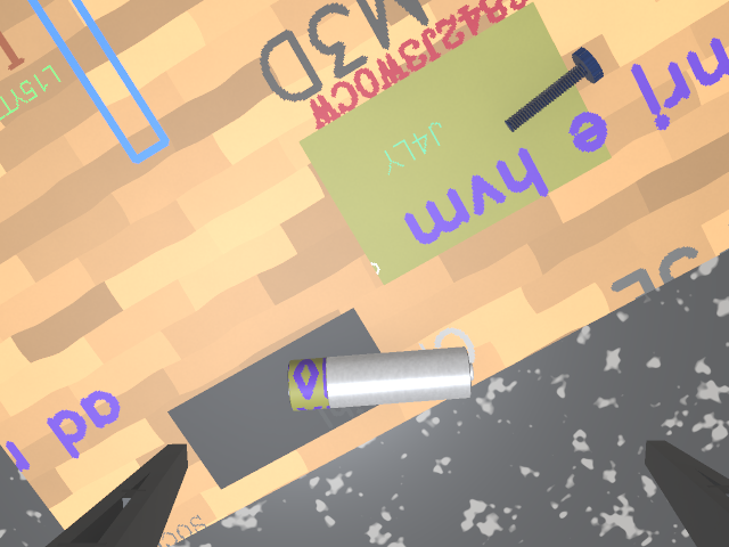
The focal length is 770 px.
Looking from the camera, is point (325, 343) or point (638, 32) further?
point (325, 343)

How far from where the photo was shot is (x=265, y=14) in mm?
201

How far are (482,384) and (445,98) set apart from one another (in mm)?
83

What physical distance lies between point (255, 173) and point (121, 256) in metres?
0.045

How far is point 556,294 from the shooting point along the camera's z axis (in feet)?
0.719

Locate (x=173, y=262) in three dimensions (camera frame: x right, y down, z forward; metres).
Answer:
(-0.054, -0.003, 0.217)

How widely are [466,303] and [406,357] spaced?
24 millimetres

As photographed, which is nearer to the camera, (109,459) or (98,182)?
(98,182)

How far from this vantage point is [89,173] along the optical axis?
0.211m

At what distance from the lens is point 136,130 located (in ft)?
0.682

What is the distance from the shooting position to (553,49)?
0.203 metres

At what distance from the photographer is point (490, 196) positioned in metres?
0.212

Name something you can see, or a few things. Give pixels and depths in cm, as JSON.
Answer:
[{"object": "battery", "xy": [379, 378], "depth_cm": 21.0}, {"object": "bolt", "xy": [557, 88], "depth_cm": 20.0}]

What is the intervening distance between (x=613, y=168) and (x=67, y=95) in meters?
0.148

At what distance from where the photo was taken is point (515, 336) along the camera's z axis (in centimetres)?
22.2

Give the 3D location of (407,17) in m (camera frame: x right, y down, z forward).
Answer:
(0.011, -0.066, 0.201)

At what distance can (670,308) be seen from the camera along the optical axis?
22.1 centimetres
